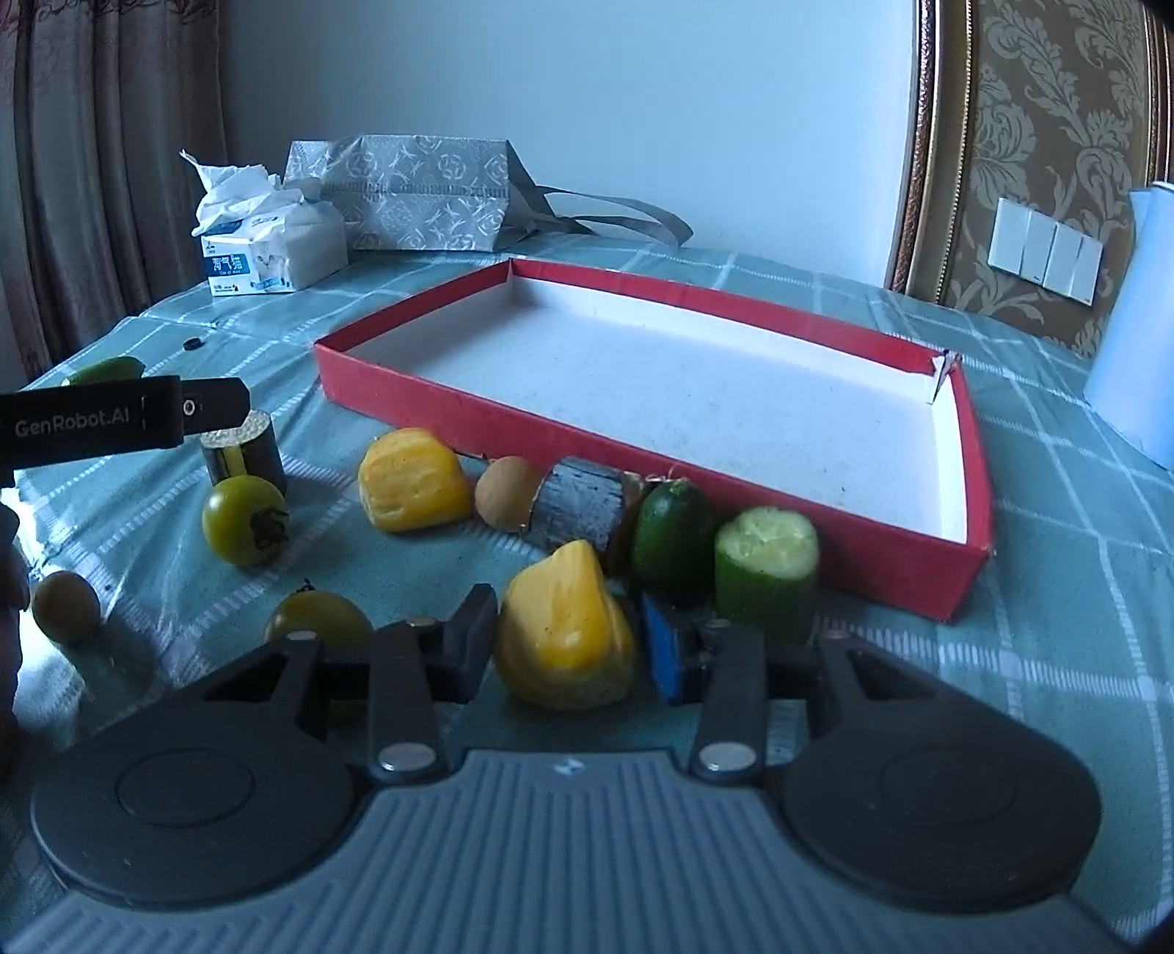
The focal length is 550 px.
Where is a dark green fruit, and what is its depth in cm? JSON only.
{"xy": [672, 540], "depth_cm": 15.7}
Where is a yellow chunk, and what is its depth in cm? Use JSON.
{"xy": [415, 481], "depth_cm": 19.4}
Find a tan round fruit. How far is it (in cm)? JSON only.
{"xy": [508, 492], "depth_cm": 18.9}
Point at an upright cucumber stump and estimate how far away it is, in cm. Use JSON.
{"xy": [767, 573], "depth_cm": 14.1}
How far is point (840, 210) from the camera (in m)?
0.599
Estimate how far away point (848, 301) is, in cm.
44.9
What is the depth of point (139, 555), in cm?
17.7
